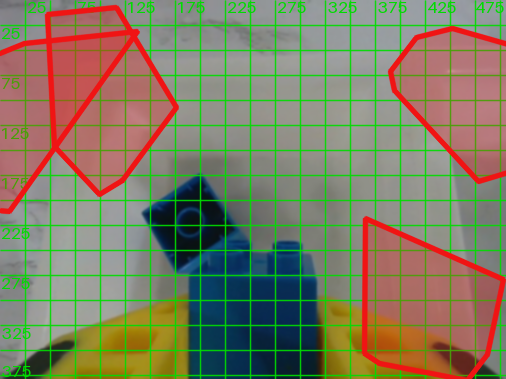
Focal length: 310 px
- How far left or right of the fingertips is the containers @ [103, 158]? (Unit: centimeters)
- 5.9 cm to the left.
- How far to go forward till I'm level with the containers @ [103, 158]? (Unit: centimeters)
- 4.3 cm.
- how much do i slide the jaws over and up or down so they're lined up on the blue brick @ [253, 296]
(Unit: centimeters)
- 0.0 cm to the left, 1.9 cm up.
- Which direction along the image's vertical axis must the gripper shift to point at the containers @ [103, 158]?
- Up.
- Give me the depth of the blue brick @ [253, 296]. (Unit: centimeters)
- 7.3 cm.
